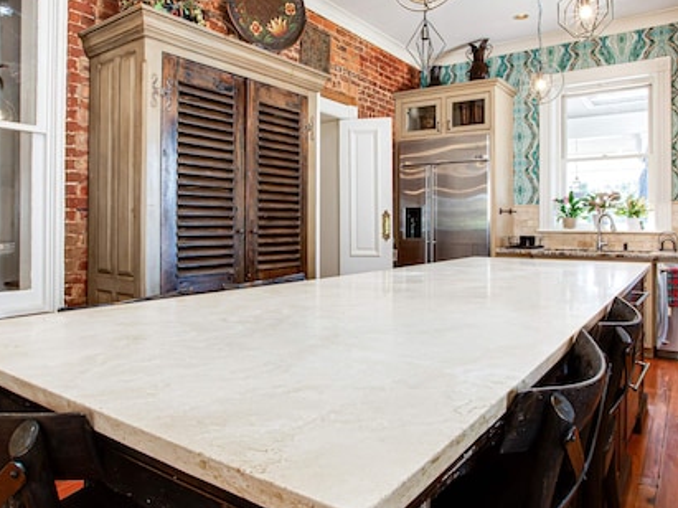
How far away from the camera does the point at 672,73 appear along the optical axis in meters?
4.72

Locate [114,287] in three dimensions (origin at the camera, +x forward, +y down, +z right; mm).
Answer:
(2698, 174, -1167)

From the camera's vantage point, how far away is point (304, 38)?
4288 mm

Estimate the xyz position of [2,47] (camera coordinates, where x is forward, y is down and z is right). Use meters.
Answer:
(2.61, -1.06, -1.72)

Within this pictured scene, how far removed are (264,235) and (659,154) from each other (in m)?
3.82

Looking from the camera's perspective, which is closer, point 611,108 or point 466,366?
point 466,366

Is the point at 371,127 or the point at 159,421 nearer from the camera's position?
the point at 159,421

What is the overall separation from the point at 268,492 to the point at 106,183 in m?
2.64

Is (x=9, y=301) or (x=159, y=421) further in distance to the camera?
(x=9, y=301)

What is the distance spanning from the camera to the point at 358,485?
0.45 meters

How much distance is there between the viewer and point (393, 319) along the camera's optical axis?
4.18 feet

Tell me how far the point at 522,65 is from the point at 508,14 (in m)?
0.86

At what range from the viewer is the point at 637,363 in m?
2.27

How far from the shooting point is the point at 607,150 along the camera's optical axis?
16.9 ft

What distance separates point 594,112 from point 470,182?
4.76ft

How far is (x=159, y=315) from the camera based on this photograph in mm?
1324

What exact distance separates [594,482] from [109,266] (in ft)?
7.84

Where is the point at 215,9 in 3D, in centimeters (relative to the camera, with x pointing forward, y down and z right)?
(352, -168, -85)

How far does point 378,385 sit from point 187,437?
0.28 metres

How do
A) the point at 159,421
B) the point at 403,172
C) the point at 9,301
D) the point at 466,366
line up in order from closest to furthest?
1. the point at 159,421
2. the point at 466,366
3. the point at 9,301
4. the point at 403,172

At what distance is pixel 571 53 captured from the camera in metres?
5.20

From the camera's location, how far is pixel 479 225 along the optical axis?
5.11m

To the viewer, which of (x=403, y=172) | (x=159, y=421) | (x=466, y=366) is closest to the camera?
(x=159, y=421)
